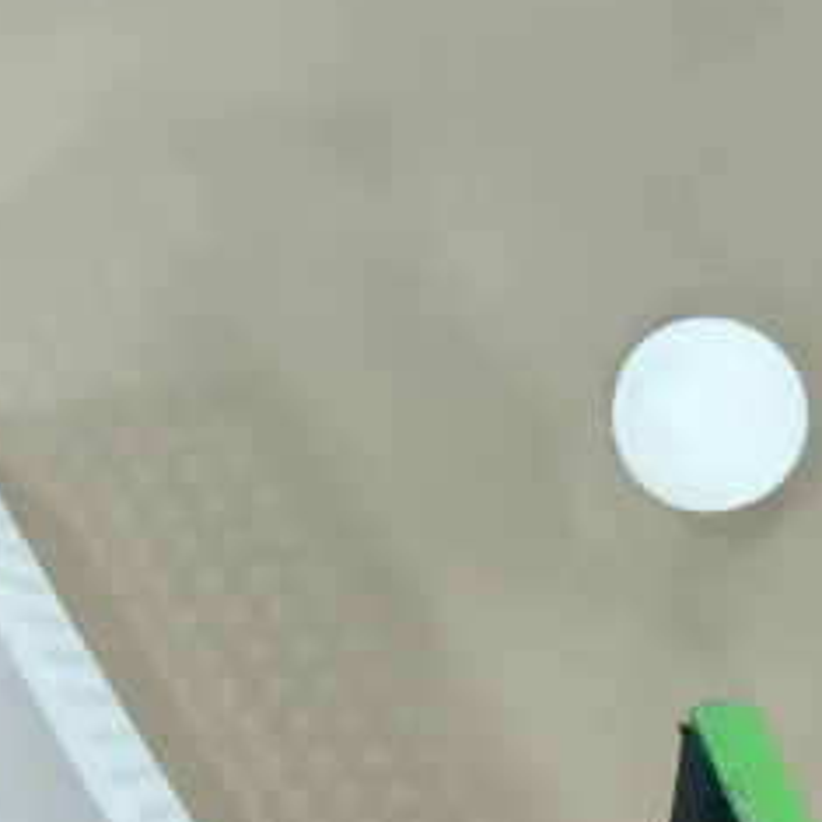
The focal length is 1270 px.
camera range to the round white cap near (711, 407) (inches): 13.2
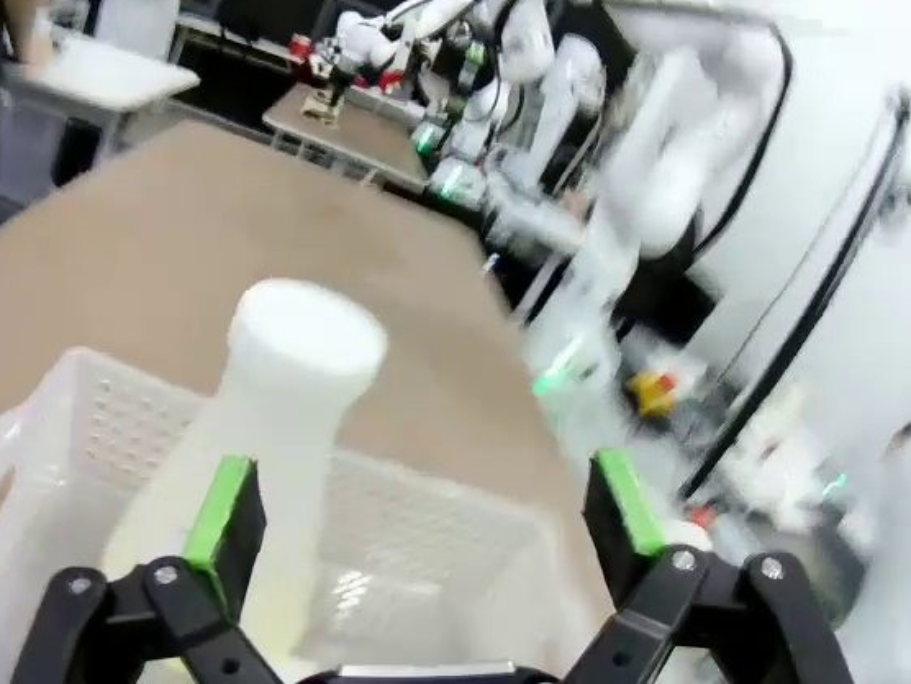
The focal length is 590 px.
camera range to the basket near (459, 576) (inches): 13.1
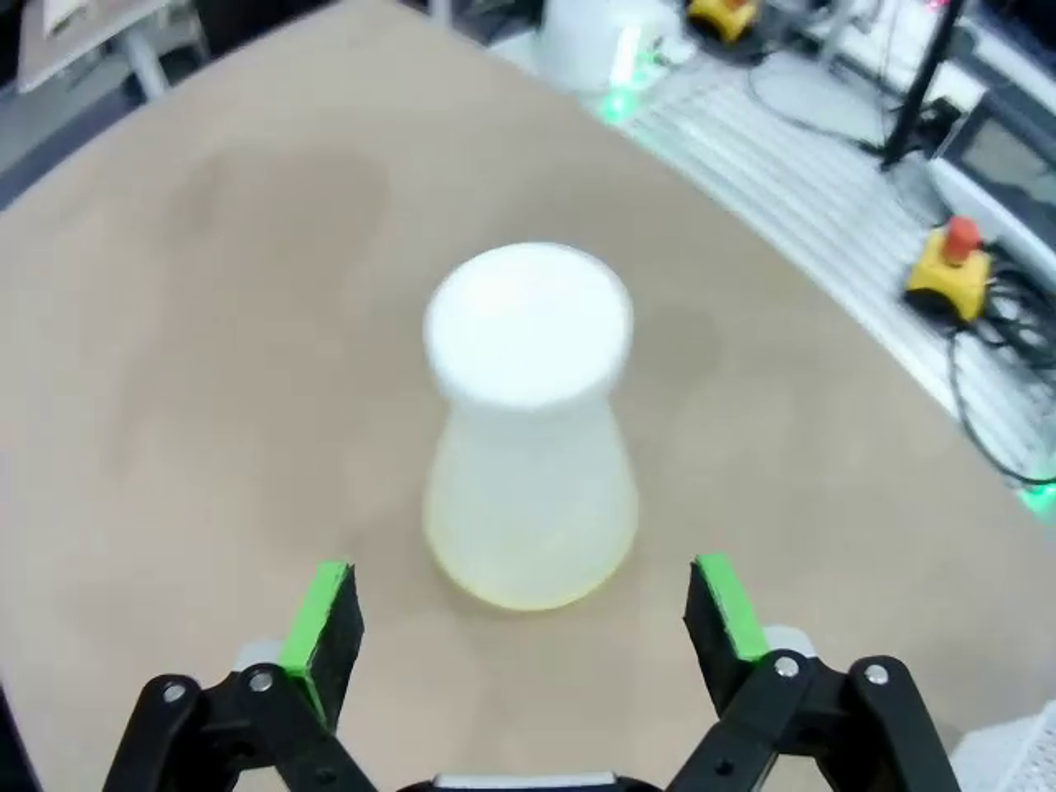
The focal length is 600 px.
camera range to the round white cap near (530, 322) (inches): 5.8
